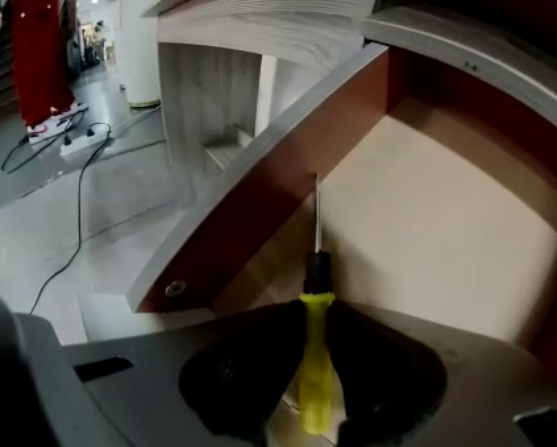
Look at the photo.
Input: Of the two, the surface at (x=145, y=207) and the surface at (x=221, y=81), which is closest to the camera?
Output: surface at (x=221, y=81)
Input: how far is it the surface at (x=216, y=62) to the surface at (x=145, y=207)
Answer in cm.
Output: 62.4
Input: How far away does the surface at (x=154, y=87) sit from the point where this was shot? Answer in cm.
Output: 90.2
Input: is the camera less than 80 centimetres away from the surface at (x=195, y=69)
(Y/N)
Output: Y
Input: Which would the camera see as farther away: the surface at (x=216, y=62) or the surface at (x=166, y=176)?
Output: surface at (x=166, y=176)
Input: The surface at (x=163, y=208) and the surface at (x=195, y=69): distance? Answer in cm.
Output: 56.1
